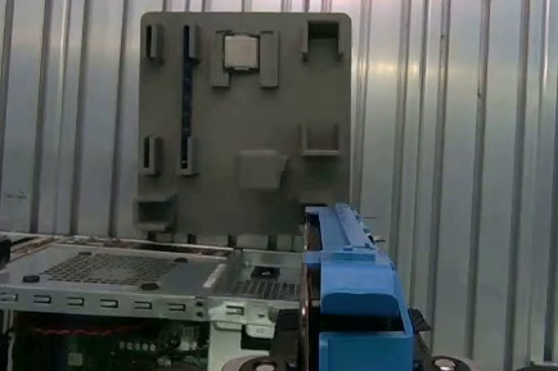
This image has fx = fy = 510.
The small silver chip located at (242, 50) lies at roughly 49.1 cm from the camera.
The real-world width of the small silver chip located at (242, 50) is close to 3.3 cm.
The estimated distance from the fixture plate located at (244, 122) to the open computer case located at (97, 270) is 18.9 cm.
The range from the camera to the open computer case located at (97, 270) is 38.0 cm.
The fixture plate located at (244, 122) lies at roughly 49.7 cm from the camera.
